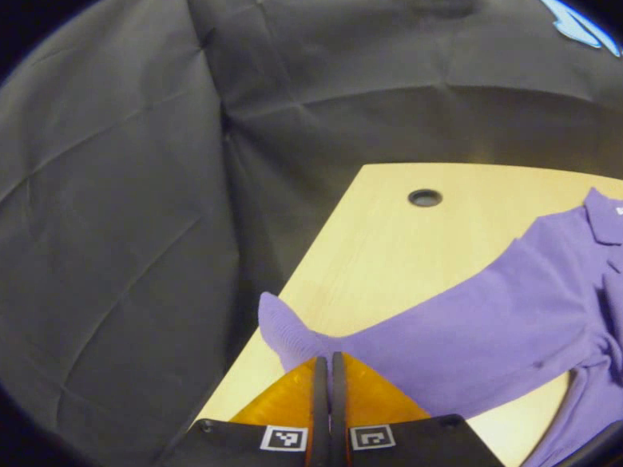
[request] Does the table at x=392, y=243 fall at a range of less than 40 cm from the camera? (Y/N)
[reply] Y
[request] How distant is the surface at x=476, y=316 from the table at x=392, y=243? Use a full sentence.
[reply] The actual distance between the table at x=392, y=243 and the surface at x=476, y=316 is close to 15.4 cm.
[request] How far apart are the surface at x=215, y=370 and the surface at x=347, y=425 in real space, point to point? Use a full sentence.
[reply] A string stretched from the surface at x=215, y=370 to the surface at x=347, y=425 would measure 73.8 cm.
[request] Looking at this photo, what's the depth of the surface at x=319, y=369? Use a full sentence.
[reply] The camera is separated from the surface at x=319, y=369 by 11.4 cm.
[request] Which one is farther, camera-wise: the surface at x=525, y=283 or the surface at x=347, y=425? Use a full sentence.
[reply] Between the surface at x=525, y=283 and the surface at x=347, y=425, the one lying at greater depth is the surface at x=525, y=283.
